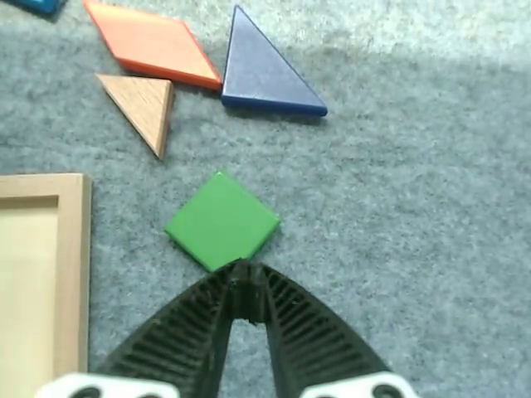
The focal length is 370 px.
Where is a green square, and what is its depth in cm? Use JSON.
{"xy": [222, 220], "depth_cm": 15.7}
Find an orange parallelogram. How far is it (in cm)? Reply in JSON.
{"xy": [153, 46], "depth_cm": 17.0}
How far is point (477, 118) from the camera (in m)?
0.179
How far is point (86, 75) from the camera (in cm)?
17.6
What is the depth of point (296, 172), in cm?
17.2
